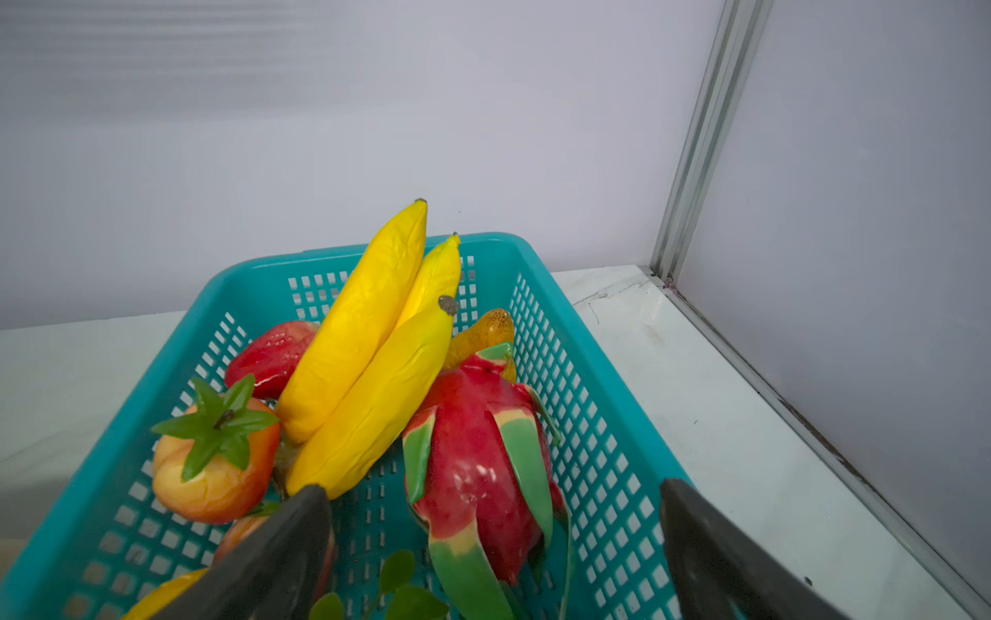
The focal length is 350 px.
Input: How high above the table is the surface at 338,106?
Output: Approx. 19.4 cm
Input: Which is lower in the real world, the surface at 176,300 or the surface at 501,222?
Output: The surface at 176,300
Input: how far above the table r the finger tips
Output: Approx. 15.8 cm
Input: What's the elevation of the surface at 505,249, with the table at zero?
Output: Approx. 9.7 cm
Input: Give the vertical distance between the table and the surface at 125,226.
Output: Approx. 9.3 cm
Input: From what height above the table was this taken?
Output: Approx. 25.4 cm
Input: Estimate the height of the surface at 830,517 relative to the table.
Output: Approx. 0.0 cm
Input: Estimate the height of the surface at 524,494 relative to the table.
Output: Approx. 7.8 cm
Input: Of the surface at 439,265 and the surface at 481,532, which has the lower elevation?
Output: The surface at 481,532
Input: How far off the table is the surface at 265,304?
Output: Approx. 7.6 cm
